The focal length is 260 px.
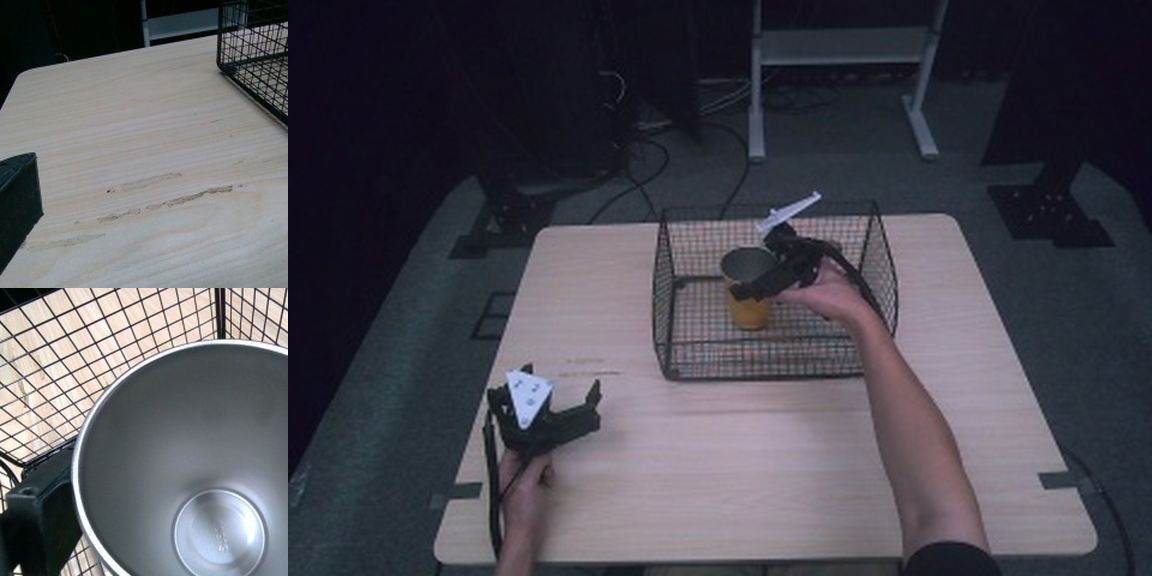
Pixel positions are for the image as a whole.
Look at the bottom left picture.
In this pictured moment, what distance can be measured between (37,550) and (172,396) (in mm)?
60

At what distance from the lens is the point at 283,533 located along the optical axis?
0.296 feet

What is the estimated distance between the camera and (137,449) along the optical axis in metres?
0.094

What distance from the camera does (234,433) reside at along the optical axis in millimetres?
105

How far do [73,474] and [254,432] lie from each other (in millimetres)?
68

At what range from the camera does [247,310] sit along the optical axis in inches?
10.97

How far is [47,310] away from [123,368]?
0.179m

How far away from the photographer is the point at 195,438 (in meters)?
0.109

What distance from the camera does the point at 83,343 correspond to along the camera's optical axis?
320mm

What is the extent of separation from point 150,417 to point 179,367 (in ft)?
0.065

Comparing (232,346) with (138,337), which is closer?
(232,346)

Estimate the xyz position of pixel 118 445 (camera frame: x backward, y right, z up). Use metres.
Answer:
(-0.085, -0.008, -0.004)

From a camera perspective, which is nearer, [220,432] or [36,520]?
[36,520]

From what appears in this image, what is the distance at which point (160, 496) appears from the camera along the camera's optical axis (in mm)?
109

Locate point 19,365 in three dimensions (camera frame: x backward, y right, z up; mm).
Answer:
(-327, -141, 77)

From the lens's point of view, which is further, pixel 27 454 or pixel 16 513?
pixel 27 454

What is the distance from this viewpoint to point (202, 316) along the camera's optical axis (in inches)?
11.55
